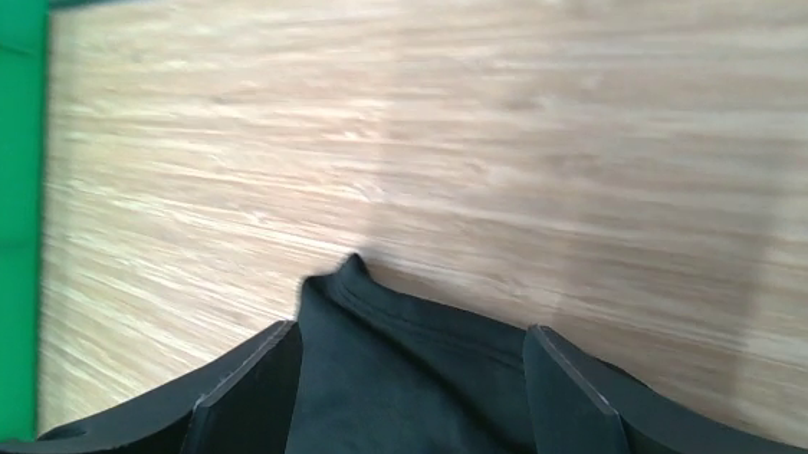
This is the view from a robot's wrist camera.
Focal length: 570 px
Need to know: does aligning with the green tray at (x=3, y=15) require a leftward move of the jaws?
Yes
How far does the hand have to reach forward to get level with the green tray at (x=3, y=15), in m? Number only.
0.245
